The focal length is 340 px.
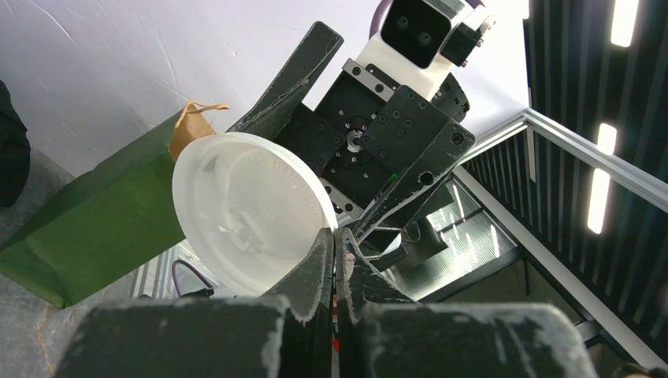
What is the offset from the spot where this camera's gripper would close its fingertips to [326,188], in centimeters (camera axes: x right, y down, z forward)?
(-0.7, -2.0, 9.7)

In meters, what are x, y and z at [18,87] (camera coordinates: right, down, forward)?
(-0.522, -0.167, 0.550)

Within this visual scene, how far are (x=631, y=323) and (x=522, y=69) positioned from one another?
3.045m

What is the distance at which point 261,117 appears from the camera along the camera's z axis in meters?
0.193

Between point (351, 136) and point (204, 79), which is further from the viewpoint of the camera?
point (204, 79)

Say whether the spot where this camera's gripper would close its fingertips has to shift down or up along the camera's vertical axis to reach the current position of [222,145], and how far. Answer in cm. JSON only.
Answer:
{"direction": "up", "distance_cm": 3.9}

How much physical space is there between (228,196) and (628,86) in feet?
8.199

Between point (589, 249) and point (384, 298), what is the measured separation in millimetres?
3490

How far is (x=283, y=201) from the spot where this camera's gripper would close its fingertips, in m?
0.027

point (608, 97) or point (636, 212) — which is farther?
point (636, 212)

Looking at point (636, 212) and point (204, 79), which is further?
point (636, 212)

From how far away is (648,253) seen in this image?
2297 millimetres

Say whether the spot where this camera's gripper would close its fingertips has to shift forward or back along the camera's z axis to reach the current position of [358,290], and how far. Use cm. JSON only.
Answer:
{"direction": "back", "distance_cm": 6.9}

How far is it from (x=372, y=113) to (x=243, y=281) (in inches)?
5.53

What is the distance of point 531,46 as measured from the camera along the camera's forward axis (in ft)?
8.191

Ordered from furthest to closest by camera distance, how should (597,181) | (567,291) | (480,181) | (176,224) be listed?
(480,181) → (567,291) → (597,181) → (176,224)

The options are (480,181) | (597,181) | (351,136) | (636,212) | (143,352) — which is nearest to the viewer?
(143,352)

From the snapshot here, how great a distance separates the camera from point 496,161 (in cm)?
363.5

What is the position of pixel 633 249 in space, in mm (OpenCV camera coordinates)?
(2091, 420, 2397)

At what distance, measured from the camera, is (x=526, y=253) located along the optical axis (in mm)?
3357

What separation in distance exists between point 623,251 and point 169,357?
3.285 metres

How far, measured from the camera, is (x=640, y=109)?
6.304 feet

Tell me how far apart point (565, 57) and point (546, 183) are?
46.13 inches

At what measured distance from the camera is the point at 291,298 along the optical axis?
0.075 meters

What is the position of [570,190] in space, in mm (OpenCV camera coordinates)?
(1883, 6, 2751)

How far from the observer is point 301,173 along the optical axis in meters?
0.136

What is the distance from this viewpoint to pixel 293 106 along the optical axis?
220mm
